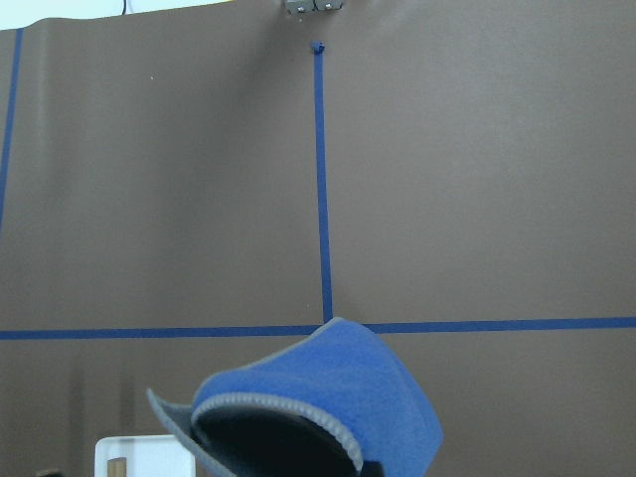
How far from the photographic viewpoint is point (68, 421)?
0.50 m

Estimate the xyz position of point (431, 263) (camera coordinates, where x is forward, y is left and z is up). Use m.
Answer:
(0.478, -0.117, -0.028)

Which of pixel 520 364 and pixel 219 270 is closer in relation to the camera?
pixel 520 364

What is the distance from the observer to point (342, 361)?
215mm

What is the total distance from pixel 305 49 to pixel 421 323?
0.34 meters

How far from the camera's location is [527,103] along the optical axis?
1.628 ft

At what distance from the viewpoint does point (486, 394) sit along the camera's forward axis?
44.7 centimetres

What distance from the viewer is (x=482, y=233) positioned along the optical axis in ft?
1.56

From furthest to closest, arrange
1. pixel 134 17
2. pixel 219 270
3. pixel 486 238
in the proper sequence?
pixel 134 17 → pixel 219 270 → pixel 486 238

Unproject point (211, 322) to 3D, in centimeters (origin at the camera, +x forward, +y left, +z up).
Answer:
(49.8, 11.7, -9.3)

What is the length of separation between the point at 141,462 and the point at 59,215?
298 mm

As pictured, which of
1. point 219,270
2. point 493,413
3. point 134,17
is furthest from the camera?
point 134,17

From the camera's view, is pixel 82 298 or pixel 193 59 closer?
pixel 82 298

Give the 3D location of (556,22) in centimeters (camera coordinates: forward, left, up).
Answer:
(50.9, -26.3, 23.9)

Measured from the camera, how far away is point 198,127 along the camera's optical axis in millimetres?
545

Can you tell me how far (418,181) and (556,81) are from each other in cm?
18.4

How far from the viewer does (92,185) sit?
1.803ft

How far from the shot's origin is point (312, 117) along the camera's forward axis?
1.730ft

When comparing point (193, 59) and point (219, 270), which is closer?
point (219, 270)

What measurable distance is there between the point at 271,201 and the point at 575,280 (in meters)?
0.33

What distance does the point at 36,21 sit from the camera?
0.61 m

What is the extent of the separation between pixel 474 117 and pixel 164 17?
0.40 meters

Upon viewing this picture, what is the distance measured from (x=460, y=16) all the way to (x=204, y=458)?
20.83 inches
